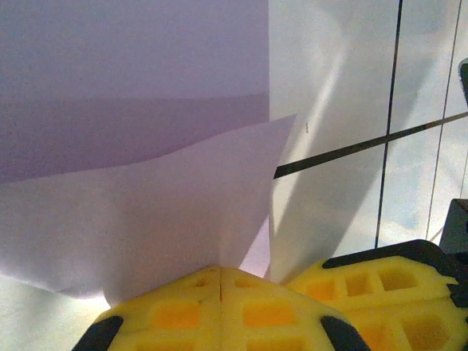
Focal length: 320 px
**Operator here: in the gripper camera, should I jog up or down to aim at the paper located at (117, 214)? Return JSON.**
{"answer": "up"}

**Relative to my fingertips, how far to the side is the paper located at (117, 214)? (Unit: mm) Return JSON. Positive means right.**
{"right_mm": -22}

